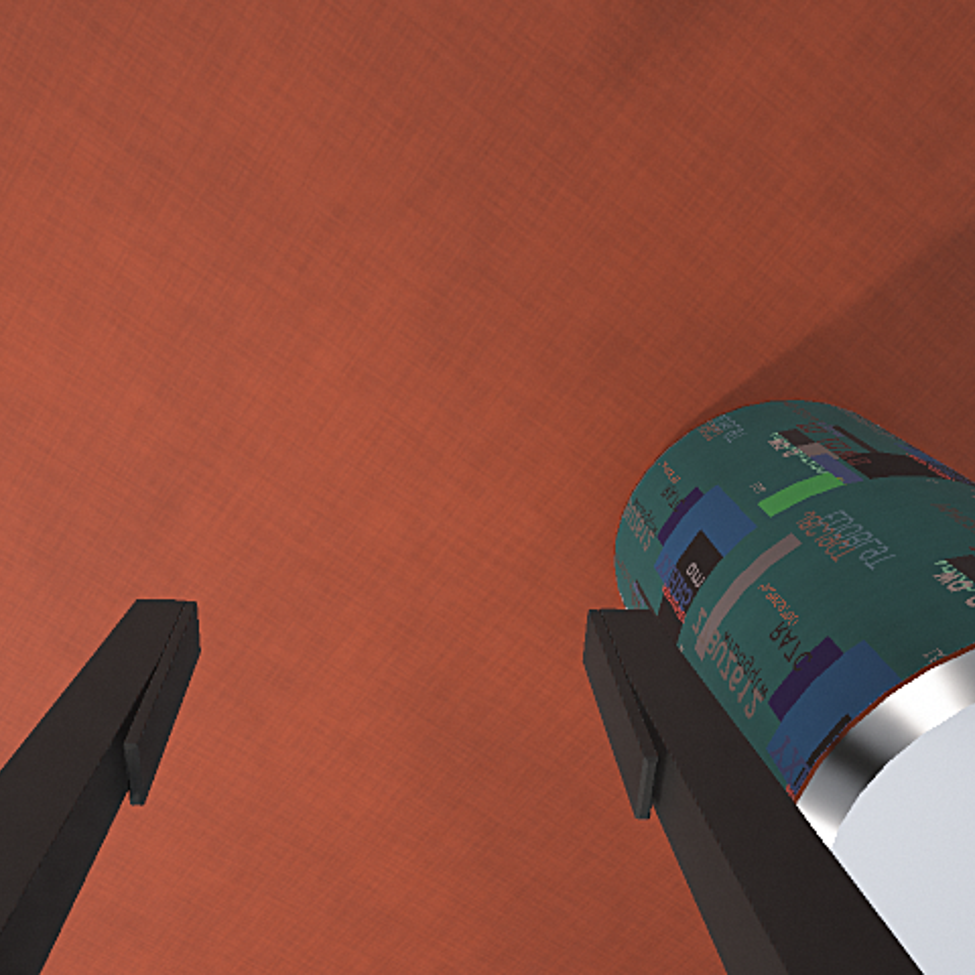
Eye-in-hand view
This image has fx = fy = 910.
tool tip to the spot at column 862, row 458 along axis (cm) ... 3.9
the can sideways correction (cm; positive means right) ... 7.1
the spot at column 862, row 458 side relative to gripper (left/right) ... right
